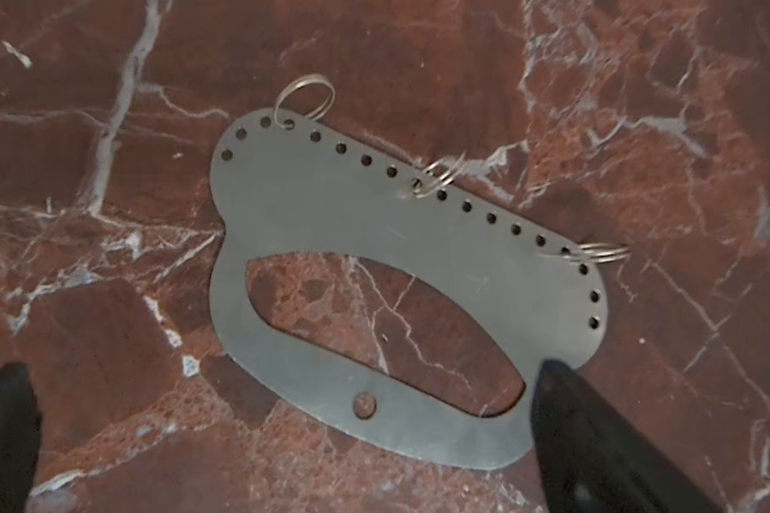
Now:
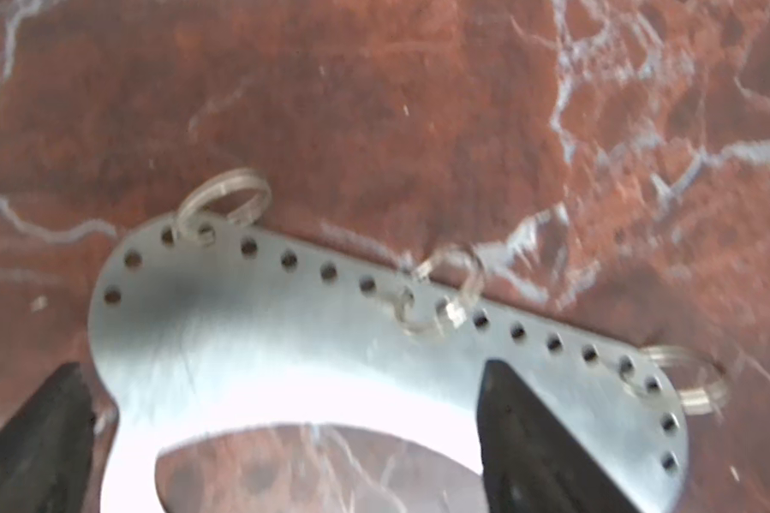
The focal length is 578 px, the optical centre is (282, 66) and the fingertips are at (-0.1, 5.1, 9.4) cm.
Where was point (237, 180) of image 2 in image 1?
[315, 80]
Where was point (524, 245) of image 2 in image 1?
[498, 163]
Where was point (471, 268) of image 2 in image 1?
[461, 173]
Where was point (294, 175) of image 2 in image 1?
[346, 96]
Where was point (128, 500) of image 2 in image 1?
[227, 291]
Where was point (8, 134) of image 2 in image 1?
[165, 47]
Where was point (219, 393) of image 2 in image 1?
[291, 227]
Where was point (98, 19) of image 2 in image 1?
out of view
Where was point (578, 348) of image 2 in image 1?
[533, 236]
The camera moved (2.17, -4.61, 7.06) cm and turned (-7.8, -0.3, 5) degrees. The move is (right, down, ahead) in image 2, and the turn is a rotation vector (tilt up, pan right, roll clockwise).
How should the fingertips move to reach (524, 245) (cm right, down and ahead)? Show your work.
Same point in image 1: (498, 163)
Lens distortion: small
Corrected for the turn = (498, 163) rotated by (7.8, 0.3, -5) degrees = (503, 65)
Disparity in y = 65 − 245 = -180 px
Pixels from centre = 65 − 66 = -1 px
Depth = (focal length × move down − pixels from centre × move ahead) ÷ disparity = (578 × (-4.61) − (-1) × 7.06) ÷ (-180) = (-2664.58 − (-7.06)) ÷ (-180) = -2657.52 ÷ (-180) = 14.8 cm
Right of the camera ≈ 6.2 cm
Down from the camera ≈ 4.3 cm
From the fingertips = (right, down, depth) − fingertips = (6.2, 4.3, 14.8) − (-0.1, 5.1, 9.4) = (6.3, -0.8, 5.4) cm
Between the fingers? no
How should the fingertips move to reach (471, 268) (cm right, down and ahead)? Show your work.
Same point in image 1: (461, 173)
Lens distortion: small
Corrected for the turn = (461, 173) rotated by (7.8, 0.3, -5) degrees = (467, 77)
Disparity in y = 77 − 268 = -191 px
Pixels from centre = 77 − 66 = 11 px
Depth = (focal length × move down − pixels from centre × move ahead) ÷ disparity = (578 × (-4.61) − 11 × 7.06) ÷ (-191) = (-2664.58 − 77.66) ÷ (-191) = -2742.24 ÷ (-191) = 14.4 cm
Right of the camera ≈ 4.7 cm
Down from the camera ≈ 4.7 cm
From the fingertips = (right, down, depth) − fingertips = (4.7, 4.7, 14.4) − (-0.1, 5.1, 9.4) = (4.8, -0.4, 5.0) cm
Between the fingers? no
